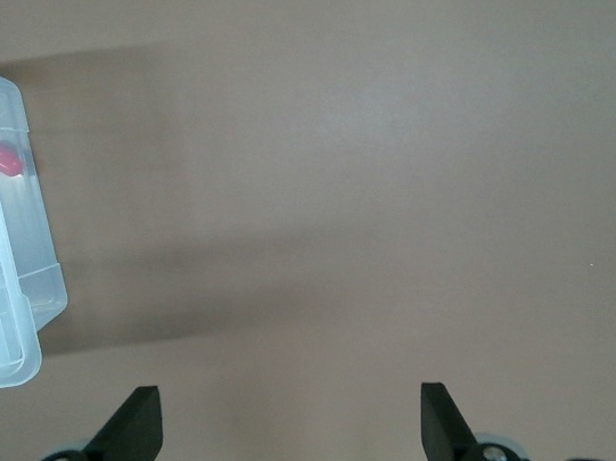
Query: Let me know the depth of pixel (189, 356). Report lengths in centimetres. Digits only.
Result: 66.9
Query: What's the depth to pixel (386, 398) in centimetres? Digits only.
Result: 67.1
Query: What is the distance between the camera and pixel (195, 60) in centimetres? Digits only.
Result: 60.6
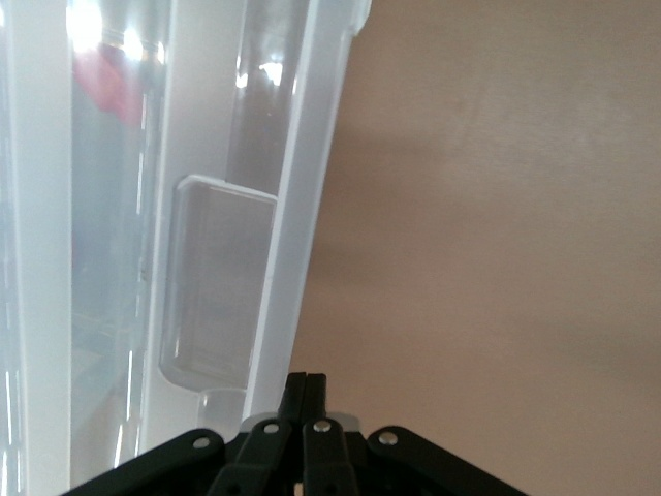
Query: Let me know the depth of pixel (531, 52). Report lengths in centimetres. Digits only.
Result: 26.1
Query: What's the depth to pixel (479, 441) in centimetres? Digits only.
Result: 34.3
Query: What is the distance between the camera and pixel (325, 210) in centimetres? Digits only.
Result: 31.3
